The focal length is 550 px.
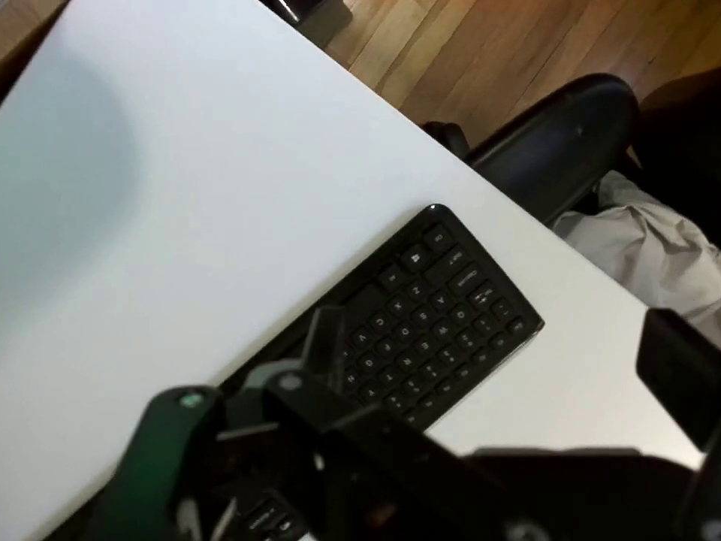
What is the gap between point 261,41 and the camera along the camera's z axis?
0.411 metres

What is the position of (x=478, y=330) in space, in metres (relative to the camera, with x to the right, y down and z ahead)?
(0.095, 0.048, 0.439)

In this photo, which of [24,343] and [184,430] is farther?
[24,343]

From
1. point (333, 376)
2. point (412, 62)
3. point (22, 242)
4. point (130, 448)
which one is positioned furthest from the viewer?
point (412, 62)

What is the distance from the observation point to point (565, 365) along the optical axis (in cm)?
47.1

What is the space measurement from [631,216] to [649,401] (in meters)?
0.255

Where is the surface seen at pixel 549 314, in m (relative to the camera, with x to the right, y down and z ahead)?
(0.162, 0.038, 0.464)

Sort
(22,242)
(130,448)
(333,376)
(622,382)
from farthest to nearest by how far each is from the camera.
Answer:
(622,382) → (22,242) → (333,376) → (130,448)

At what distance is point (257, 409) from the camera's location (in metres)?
0.114

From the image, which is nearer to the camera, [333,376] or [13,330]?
[333,376]

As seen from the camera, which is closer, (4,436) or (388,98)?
(4,436)

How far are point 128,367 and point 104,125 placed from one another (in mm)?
184

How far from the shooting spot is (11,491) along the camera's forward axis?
1.469ft

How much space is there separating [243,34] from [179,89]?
0.204ft

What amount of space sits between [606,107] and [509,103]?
2.348 ft

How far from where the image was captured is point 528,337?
447 mm

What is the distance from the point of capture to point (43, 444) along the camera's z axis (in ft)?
1.456

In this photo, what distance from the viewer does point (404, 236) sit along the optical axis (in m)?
0.431

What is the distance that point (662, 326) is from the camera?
0.471 ft

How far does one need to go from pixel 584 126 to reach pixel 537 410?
26.7 cm

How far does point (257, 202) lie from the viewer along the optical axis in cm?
42.8

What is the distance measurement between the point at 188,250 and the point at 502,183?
0.281 meters

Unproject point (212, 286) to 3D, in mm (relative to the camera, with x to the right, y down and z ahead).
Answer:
(-115, 13, 435)
